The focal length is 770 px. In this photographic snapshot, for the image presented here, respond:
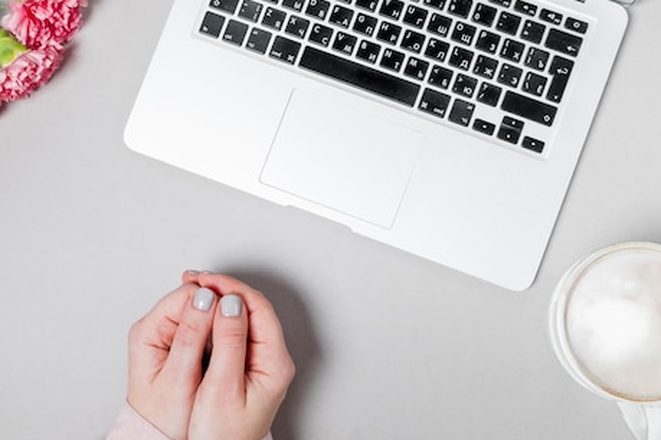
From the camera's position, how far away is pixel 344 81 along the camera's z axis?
25.7 inches

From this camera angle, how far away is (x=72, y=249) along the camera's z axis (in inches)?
26.5

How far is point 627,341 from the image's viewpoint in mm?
612

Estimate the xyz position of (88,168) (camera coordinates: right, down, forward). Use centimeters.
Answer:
(-22, -5, 68)

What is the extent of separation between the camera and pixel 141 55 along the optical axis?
69 centimetres

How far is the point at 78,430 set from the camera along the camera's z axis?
0.66 meters

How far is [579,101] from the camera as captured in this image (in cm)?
65

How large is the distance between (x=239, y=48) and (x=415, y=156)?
0.57ft

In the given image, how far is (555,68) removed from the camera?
650mm

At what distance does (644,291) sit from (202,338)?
0.36 m

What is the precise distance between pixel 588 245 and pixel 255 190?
11.3 inches

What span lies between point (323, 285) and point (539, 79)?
25cm

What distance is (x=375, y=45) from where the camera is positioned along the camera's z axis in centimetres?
65

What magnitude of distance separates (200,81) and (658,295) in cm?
41

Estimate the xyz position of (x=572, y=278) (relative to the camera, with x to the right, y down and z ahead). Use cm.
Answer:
(19, 5, 61)

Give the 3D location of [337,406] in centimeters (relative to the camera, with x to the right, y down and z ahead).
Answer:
(1, 16, 66)

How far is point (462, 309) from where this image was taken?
0.67m

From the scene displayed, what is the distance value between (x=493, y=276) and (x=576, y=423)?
0.49ft
